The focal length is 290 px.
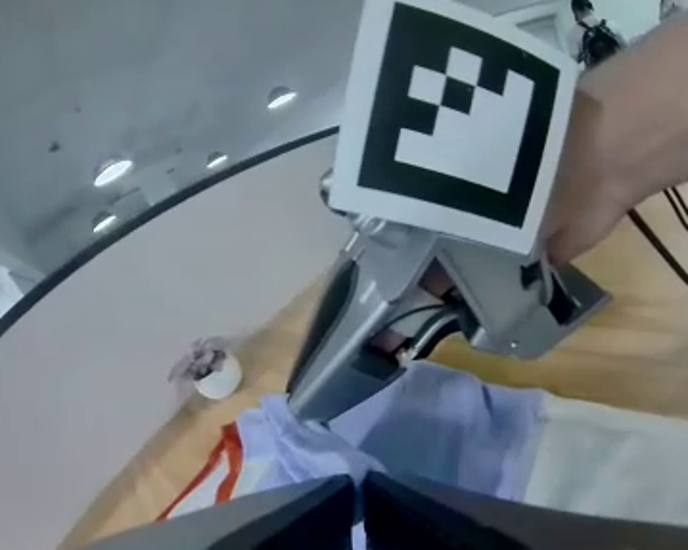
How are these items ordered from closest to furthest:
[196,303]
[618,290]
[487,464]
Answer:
[487,464] < [618,290] < [196,303]

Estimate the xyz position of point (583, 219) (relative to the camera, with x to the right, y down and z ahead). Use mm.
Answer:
(112, -31, 116)

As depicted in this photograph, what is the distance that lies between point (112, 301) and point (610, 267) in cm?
57.9

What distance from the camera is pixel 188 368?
30.2cm

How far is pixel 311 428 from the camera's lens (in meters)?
0.140

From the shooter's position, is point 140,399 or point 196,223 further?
point 196,223

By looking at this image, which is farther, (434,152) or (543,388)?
(543,388)

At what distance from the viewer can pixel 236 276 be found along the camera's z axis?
1.480 ft

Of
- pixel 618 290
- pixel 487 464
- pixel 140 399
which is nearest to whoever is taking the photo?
pixel 487 464

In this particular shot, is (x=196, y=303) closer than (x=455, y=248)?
No

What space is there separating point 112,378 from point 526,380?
457mm

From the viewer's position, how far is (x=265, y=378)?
1.108ft

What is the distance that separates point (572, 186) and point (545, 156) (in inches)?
1.33

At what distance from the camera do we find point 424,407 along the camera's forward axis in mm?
187

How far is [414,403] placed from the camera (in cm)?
19.4

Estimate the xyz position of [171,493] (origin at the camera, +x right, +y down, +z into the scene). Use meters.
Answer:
(-0.182, 0.215, 0.219)

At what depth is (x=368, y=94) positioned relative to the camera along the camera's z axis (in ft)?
0.298

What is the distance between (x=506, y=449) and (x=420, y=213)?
143mm

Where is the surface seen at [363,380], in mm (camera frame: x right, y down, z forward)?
(9, 50, 131)

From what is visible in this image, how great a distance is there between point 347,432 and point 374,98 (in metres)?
0.206

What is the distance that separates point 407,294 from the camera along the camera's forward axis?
0.371ft

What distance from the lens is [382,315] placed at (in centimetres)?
12.0

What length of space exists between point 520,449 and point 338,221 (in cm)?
55.1
